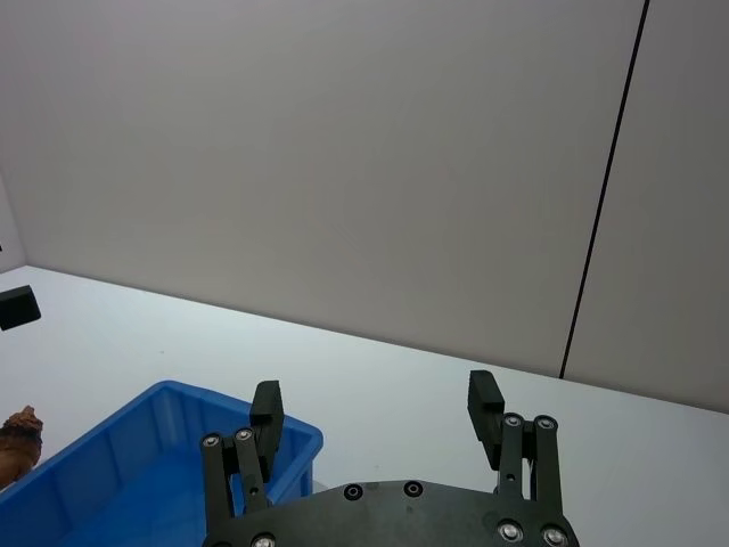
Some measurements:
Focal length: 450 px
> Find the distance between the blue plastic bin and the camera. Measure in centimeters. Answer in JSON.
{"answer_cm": 40.3}
